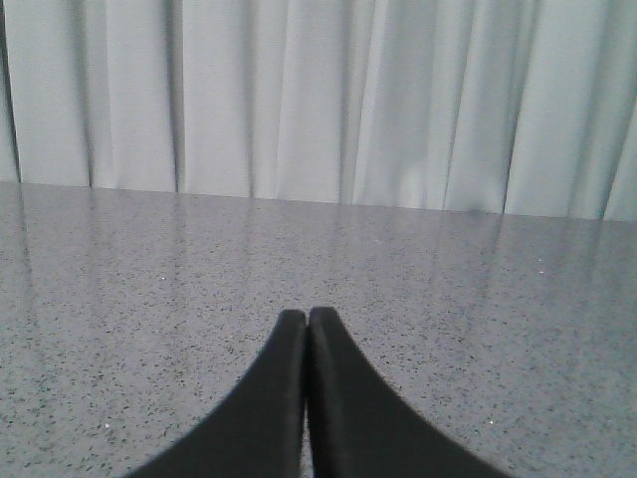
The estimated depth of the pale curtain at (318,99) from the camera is 730 mm.
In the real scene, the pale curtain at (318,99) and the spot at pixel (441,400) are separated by 511 mm, point to point.
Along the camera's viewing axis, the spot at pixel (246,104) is 744 mm out.
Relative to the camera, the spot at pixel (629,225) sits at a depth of 747 mm.
